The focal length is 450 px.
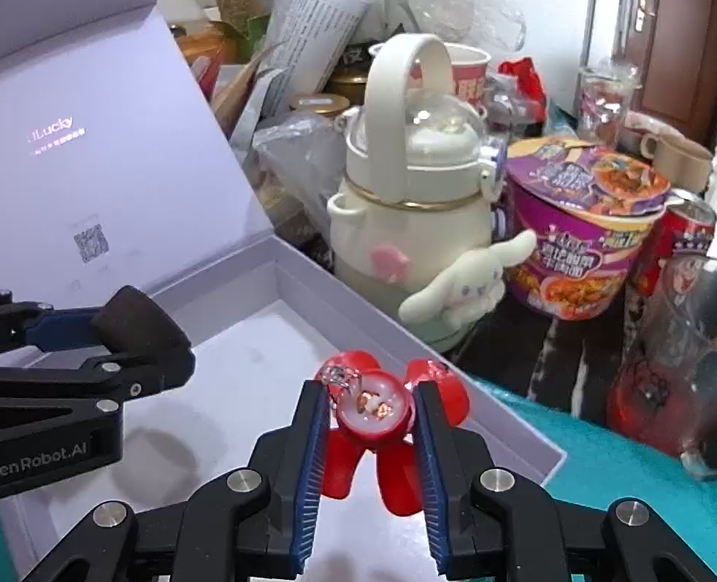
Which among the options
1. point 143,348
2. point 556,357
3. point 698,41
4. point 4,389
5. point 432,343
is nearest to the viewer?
point 4,389

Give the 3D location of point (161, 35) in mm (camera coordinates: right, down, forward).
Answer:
(-151, -192, 277)

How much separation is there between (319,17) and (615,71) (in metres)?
0.392

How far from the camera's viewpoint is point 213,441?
0.234 m

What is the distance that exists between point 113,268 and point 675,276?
12.48 inches

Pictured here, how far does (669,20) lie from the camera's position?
2279 mm

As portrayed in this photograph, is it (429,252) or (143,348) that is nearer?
(143,348)

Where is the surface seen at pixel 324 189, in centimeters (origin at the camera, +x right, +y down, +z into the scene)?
(-2.2, -6.4, 27.8)

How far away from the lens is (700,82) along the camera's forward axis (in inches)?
94.58

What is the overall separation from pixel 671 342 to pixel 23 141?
0.393 meters

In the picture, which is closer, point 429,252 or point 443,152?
point 443,152

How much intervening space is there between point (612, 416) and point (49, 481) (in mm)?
284

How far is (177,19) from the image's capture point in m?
0.441

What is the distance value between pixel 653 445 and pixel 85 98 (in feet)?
1.387

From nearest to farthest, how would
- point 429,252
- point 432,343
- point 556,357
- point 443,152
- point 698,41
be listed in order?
point 443,152, point 429,252, point 432,343, point 556,357, point 698,41

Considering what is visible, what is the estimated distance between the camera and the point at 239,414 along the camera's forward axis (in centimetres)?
24.8

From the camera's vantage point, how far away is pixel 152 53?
271 millimetres

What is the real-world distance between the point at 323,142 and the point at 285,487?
218 millimetres

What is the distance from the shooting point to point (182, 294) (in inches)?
10.17

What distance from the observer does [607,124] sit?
506 mm

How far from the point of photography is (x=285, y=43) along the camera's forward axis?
384mm

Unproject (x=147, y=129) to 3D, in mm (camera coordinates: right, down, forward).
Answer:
(-140, -105, 260)

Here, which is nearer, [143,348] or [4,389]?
[4,389]
